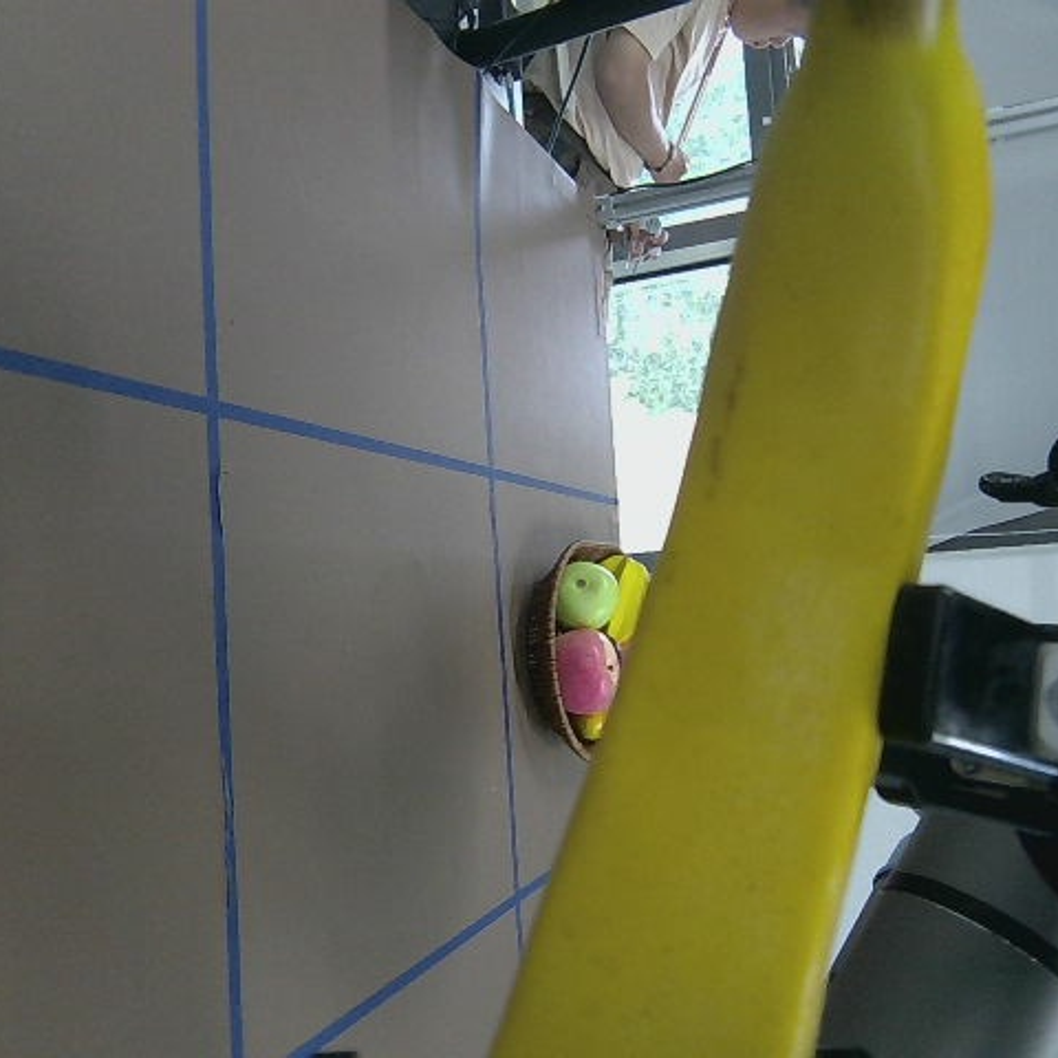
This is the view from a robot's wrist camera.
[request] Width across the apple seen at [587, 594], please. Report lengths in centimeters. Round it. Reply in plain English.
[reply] The width of the apple seen at [587, 594] is 6 cm.
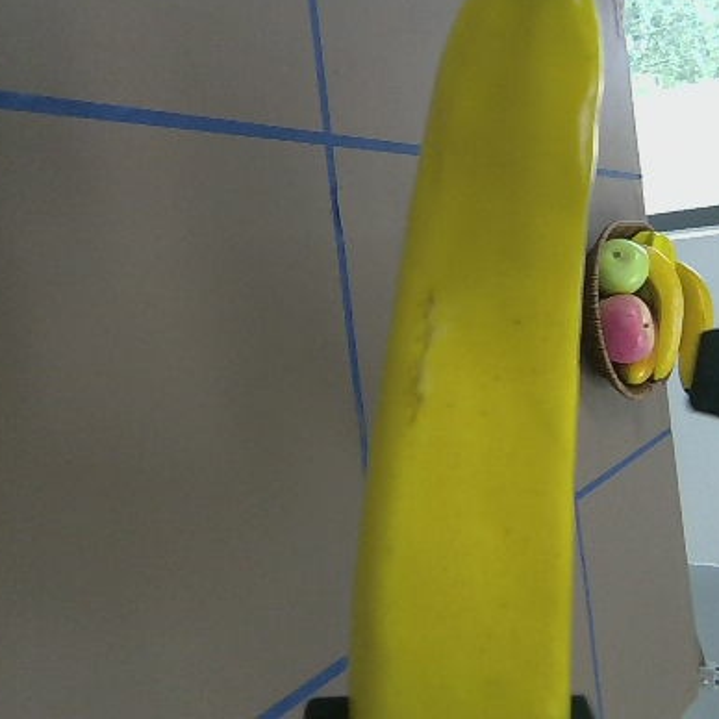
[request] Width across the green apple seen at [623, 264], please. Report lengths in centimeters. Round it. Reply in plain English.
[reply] The width of the green apple seen at [623, 264] is 6 cm.
